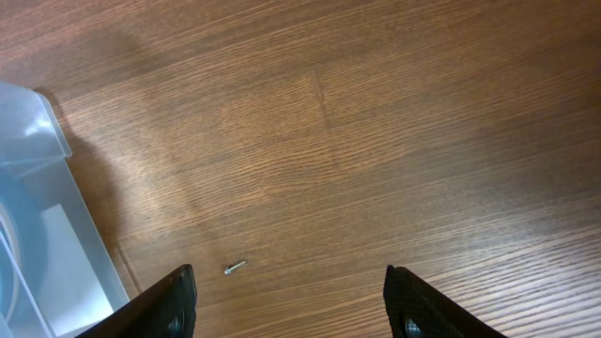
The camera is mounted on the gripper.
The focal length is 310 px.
Question for the scene: gripper goes 4 inches ahead in its facing direction — is the container at (61,286) still beyond it? (Y/N)
Answer:
Y
If the end effector should aim straight at the container at (61,286), what in-plane move is needed? No need to be exact. Don't use digits.
Answer:
Left by nine inches and down by six inches
